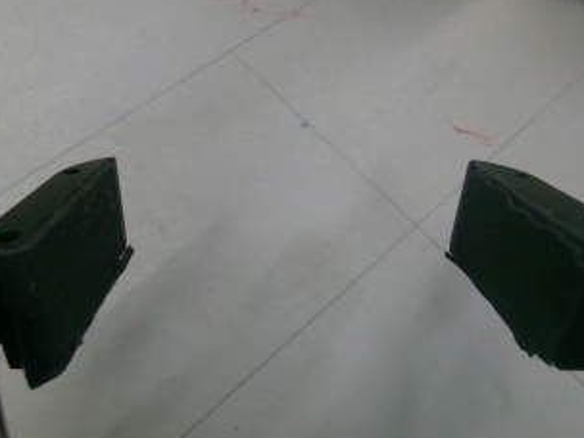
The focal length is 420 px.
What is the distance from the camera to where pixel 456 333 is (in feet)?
0.393

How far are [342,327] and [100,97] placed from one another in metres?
0.112

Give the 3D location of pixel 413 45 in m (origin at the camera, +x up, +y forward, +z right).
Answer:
(0.067, 0.164, 0.047)

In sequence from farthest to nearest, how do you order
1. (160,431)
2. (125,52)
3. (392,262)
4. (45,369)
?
(125,52), (392,262), (160,431), (45,369)

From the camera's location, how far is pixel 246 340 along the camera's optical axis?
4.48 inches

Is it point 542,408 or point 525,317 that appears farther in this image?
point 542,408

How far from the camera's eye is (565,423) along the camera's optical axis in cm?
11.3

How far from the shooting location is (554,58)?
0.166 meters

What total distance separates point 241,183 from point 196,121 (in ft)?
0.093

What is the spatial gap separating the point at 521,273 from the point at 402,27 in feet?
0.396

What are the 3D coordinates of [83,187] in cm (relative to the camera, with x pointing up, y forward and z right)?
(0.6, 7.9, -4.1)

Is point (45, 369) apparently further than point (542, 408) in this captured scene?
No

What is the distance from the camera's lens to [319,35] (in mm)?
162

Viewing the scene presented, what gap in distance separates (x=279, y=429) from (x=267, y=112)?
3.91 inches

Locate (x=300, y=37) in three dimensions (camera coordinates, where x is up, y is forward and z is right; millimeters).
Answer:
(70, 161, 3)

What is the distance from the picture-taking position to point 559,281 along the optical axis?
0.073 metres

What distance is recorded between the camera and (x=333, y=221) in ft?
0.429

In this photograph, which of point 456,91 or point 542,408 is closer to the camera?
point 542,408

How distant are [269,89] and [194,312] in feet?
0.271

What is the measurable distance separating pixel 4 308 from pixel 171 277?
56mm

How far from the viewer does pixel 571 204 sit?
0.079 meters

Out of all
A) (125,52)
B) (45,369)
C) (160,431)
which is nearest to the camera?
(45,369)

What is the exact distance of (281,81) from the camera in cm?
15.1
